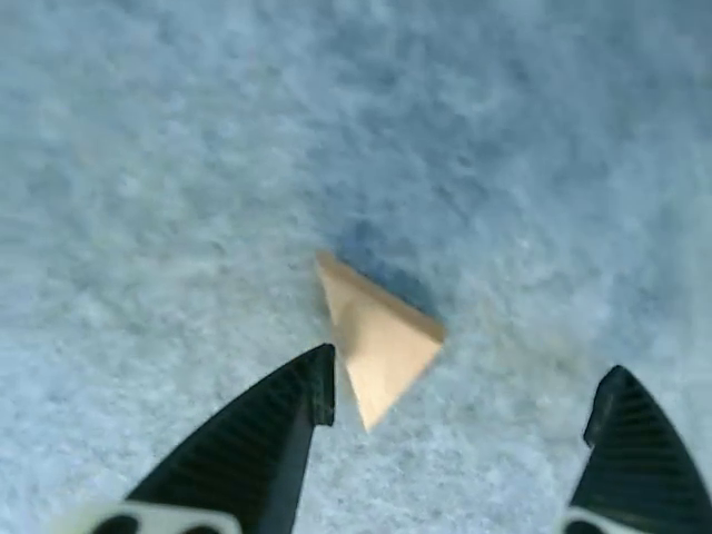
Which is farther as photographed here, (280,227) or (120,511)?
(280,227)

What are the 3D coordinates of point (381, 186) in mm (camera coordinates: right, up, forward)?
(3, 19, 116)

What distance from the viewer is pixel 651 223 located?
0.11 meters

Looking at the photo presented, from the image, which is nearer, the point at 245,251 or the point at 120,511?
the point at 120,511

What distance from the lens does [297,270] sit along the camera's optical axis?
12.8 cm

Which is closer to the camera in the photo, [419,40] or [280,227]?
[419,40]

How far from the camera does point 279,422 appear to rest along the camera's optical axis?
0.320 feet

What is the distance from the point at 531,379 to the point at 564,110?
6.9cm

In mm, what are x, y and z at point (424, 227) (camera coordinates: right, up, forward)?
(13, 10, 119)

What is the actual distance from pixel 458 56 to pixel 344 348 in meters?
0.07

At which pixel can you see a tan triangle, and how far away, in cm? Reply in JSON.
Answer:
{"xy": [379, 335], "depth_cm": 12.3}

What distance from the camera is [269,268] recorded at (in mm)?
128

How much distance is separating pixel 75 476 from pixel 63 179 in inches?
4.25

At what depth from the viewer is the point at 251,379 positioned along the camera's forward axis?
0.15 meters

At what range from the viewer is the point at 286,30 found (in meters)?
0.10

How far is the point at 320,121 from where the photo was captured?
111 millimetres

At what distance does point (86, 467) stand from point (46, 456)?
1.4cm

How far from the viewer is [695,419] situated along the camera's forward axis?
0.442ft
